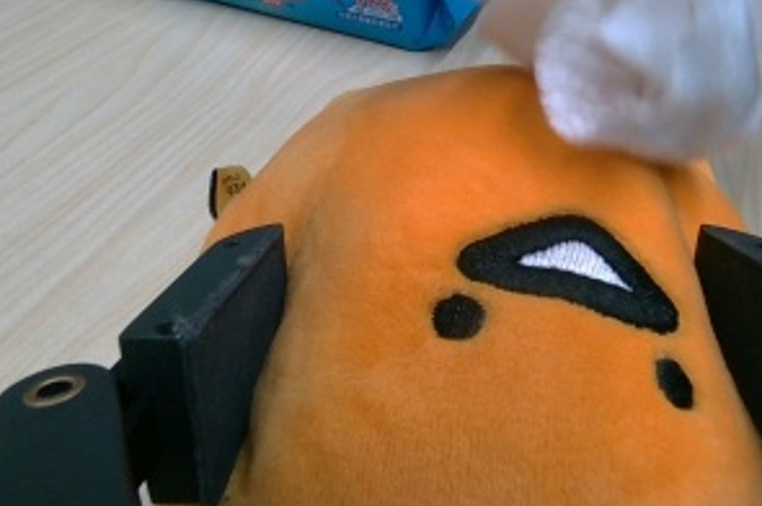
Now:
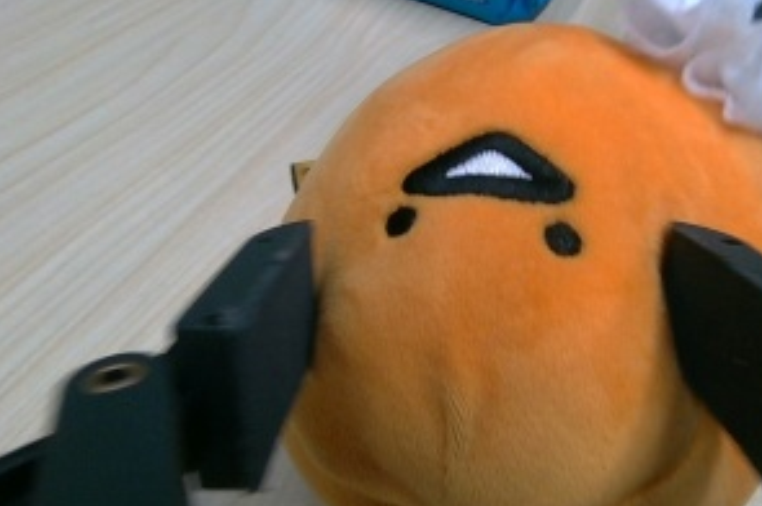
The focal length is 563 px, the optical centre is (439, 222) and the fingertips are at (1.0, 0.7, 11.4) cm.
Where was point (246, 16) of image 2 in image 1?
[141, 64]
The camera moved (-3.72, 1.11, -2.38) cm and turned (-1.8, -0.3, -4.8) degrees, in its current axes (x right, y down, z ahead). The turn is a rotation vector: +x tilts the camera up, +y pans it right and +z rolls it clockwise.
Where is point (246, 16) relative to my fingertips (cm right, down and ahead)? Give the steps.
In image 1: (141, 64)
Lens distortion: small
Corrected for the turn = (141, 64) rotated by (1.8, 0.3, 4.8) degrees = (157, 21)
Disparity in x = 157 - 246 = -89 px
Pixels from centre = 157 - 439 = -282 px
Depth = (focal length * move right - pixels from centre * move ahead) / disparity = (563 * (-3.72) - (-282) * (-2.38)) / (-89) = (-2094.36 - 671.16) / (-89) = -2765.52 / (-89) = 31.1 cm
Right of the camera = (x - centre x) * depth / focal length = (246 - 439) * 31.1 / 563 = -10.7 cm
Down from the camera = (y - centre y) * depth / focal length = (16 - 222) * 31.1 / 563 = -11.4 cm
From the fingertips = (right, down, depth) - fingertips = (-10.7, -11.4, 31.1) - (1.0, 0.7, 11.4) = (-11.7, -12.1, 19.7) cm
Between the fingers? no
